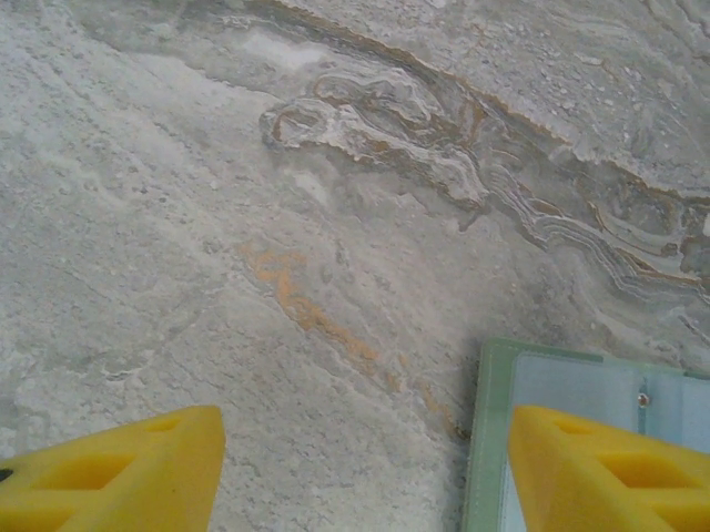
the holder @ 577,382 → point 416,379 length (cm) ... 7
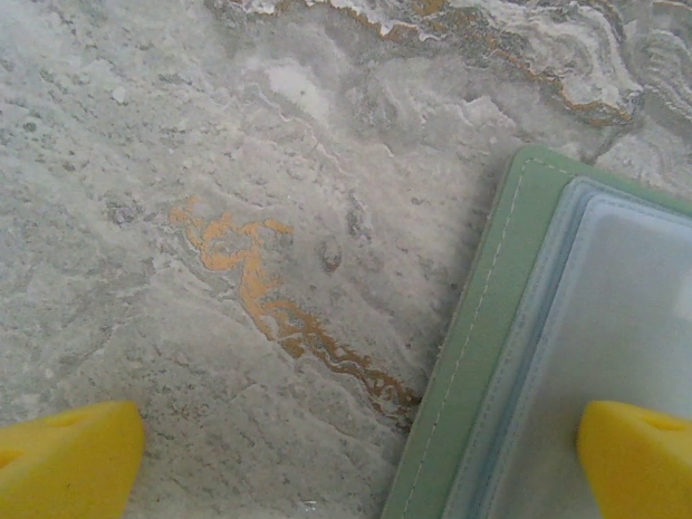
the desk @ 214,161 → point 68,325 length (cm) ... 5
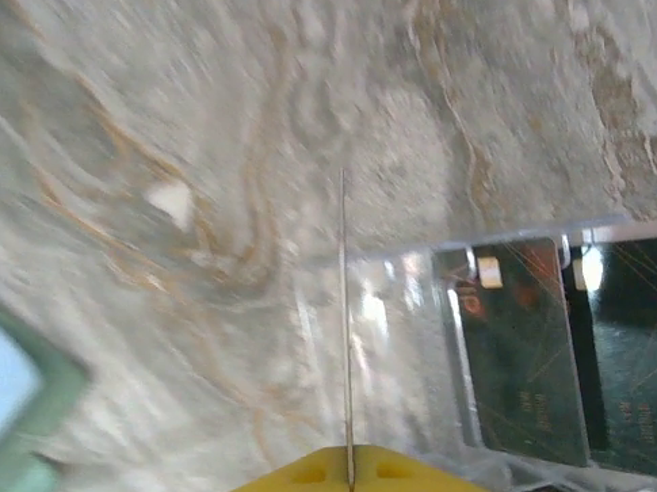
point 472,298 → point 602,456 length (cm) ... 7
